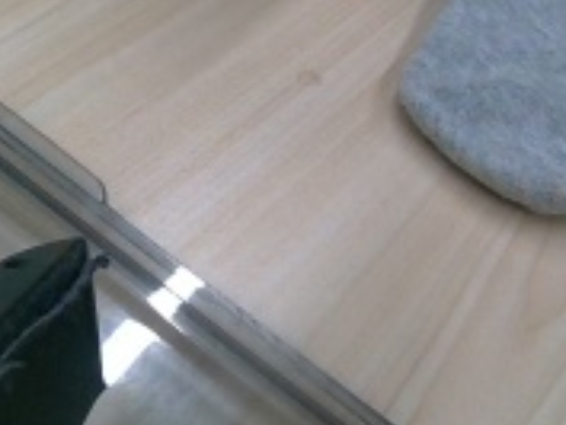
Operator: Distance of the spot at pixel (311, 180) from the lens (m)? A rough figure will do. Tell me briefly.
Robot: Around 0.16 m.
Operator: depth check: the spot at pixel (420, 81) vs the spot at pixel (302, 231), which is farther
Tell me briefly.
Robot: The spot at pixel (420, 81) is deeper.
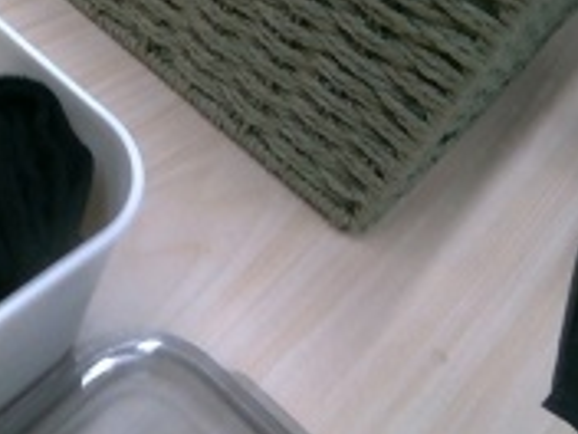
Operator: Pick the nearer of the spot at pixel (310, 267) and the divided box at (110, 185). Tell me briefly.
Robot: I'd say the divided box at (110, 185).
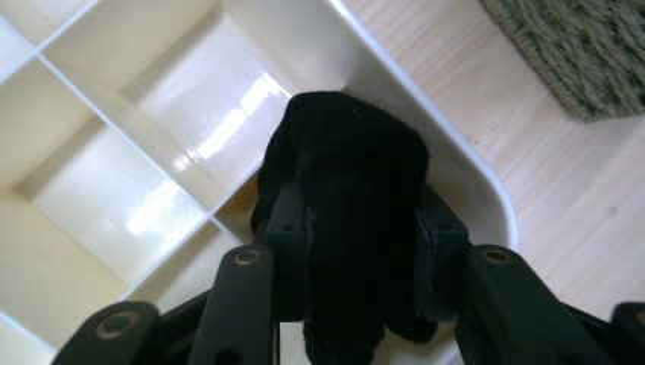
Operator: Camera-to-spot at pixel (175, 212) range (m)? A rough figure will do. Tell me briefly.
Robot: I'd estimate 0.14 m.
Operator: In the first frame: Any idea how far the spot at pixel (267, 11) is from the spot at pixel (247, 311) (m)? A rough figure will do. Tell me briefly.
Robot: Around 0.09 m.
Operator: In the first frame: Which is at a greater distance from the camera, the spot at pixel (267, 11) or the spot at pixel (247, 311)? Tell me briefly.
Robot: the spot at pixel (267, 11)
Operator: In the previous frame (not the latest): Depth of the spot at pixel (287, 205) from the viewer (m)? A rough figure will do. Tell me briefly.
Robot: About 0.28 m from the camera.
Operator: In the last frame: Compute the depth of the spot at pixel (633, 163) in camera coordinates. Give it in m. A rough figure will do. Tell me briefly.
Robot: About 0.18 m from the camera.
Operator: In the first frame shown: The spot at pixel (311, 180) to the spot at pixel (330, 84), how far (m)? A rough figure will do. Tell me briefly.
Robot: That's roughly 0.03 m.
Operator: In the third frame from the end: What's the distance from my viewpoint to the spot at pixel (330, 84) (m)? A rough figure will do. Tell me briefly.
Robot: The camera is 0.18 m from the spot at pixel (330, 84).
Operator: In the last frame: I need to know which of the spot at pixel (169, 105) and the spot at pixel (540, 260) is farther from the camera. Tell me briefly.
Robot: The spot at pixel (540, 260) is more distant.
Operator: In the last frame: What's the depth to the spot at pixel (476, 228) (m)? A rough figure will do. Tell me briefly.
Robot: It's about 0.08 m away.
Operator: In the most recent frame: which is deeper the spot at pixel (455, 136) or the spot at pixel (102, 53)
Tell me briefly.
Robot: I'd go with the spot at pixel (102, 53).
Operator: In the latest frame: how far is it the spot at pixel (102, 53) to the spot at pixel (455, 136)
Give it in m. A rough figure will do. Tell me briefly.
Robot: roughly 0.11 m
